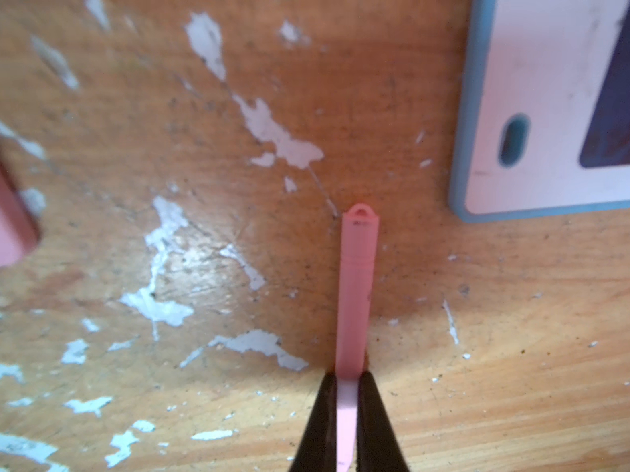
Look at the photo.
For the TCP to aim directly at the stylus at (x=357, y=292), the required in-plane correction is one millimetre to the right and forty-one millimetres up.
